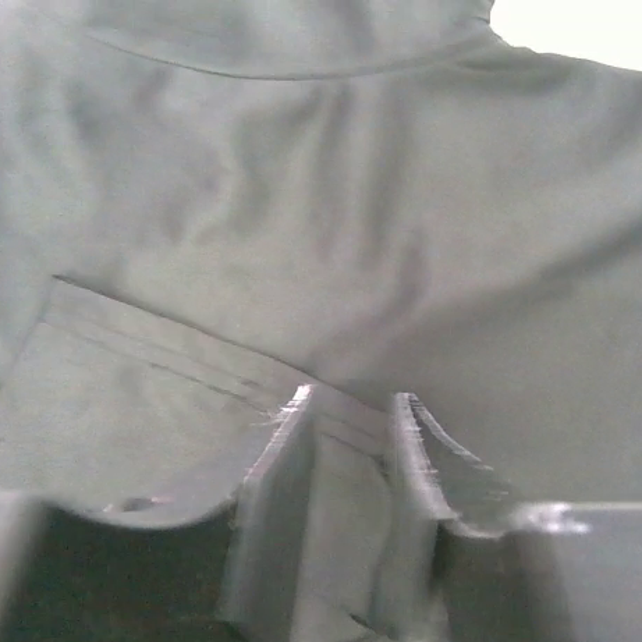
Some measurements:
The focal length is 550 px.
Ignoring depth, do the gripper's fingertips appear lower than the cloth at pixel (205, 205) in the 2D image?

yes

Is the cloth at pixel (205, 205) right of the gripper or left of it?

left

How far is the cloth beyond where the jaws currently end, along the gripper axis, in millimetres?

~82 mm

